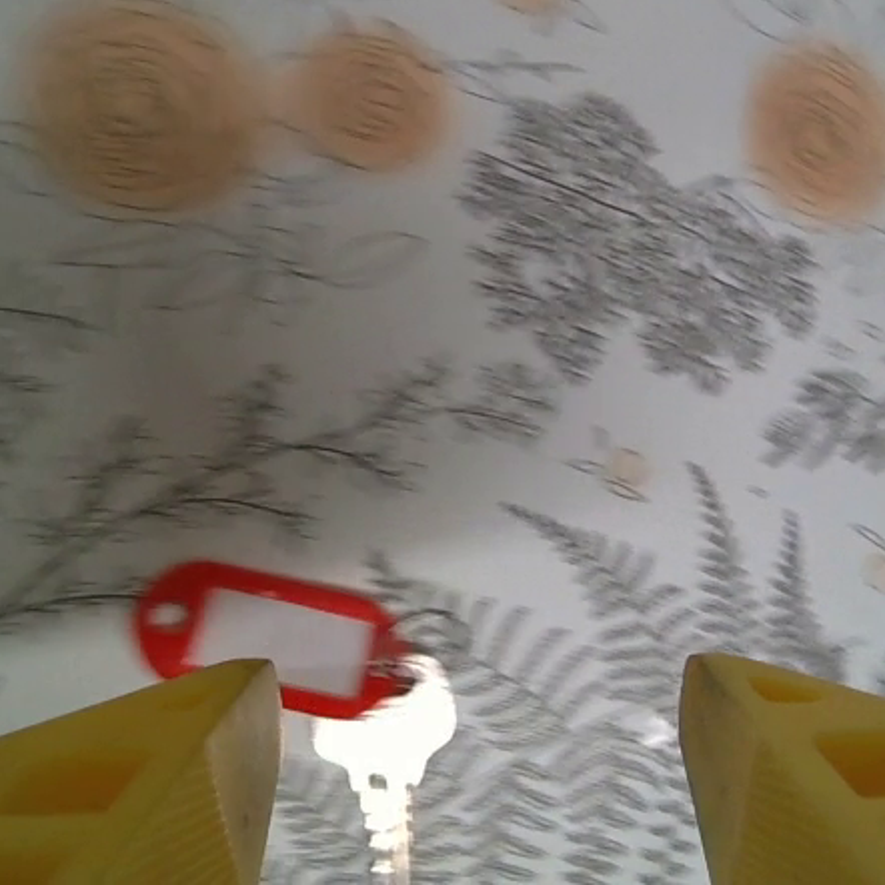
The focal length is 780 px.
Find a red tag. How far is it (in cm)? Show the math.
Pixel: (209, 613)
Edges: (137, 605), (382, 666)
Size in the image = sqrt((382 - 137)**2 + (666 - 605)**2) = 252 px
Real size ~ 4.6 cm
Depth = focal length * real size / size in the image = 780 * 4.6 / 252 = 14.2 cm
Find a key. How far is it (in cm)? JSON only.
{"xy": [387, 745], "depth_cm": 15.0}
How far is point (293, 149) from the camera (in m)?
0.146
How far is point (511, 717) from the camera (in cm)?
15.8
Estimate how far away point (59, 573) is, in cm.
13.4
